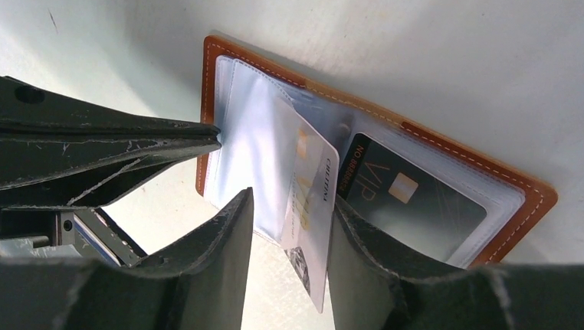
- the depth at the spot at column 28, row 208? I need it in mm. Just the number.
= 157
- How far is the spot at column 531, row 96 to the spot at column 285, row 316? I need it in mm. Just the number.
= 209
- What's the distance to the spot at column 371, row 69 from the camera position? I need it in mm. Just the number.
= 127
